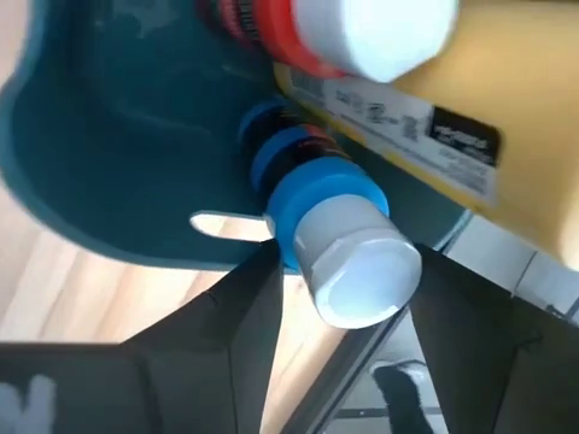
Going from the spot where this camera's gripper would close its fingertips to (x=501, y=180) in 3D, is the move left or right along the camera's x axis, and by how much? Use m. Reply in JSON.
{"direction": "right", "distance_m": 0.027}

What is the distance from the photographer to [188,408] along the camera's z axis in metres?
0.05

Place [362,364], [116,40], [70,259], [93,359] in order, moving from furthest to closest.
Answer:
[362,364] → [70,259] → [116,40] → [93,359]

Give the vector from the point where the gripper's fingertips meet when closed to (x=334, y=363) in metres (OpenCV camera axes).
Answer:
(0.016, 0.089, 0.178)

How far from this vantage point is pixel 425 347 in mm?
90

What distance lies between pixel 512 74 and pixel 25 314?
8.13 inches

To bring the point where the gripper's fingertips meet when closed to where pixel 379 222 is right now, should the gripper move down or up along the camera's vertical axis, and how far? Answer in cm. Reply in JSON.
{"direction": "up", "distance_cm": 1.8}

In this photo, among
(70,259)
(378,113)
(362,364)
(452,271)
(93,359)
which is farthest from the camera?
(362,364)

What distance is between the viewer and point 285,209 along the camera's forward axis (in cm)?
9.8

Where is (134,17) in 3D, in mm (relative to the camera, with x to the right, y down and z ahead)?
(-54, -70, 140)

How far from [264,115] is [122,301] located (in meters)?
0.12

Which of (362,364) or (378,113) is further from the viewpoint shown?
(362,364)

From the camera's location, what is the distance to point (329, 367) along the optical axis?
0.945 ft

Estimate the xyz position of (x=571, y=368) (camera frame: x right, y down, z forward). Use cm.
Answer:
(3.5, 1.9, 4.6)

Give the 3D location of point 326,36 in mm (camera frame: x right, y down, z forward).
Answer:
(8, -38, 81)

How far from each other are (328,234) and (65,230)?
0.06 metres

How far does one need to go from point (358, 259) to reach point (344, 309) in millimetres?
13

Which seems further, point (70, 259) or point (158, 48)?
point (70, 259)

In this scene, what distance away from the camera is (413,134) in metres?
0.10

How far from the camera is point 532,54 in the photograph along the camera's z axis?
0.237ft

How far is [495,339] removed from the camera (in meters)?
0.06

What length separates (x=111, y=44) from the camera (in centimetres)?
14.0

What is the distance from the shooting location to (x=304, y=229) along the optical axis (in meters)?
0.09

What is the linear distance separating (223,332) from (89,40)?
122 mm

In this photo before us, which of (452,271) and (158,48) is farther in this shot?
(158,48)

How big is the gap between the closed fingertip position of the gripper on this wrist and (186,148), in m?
0.09

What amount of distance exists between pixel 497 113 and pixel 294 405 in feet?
0.93
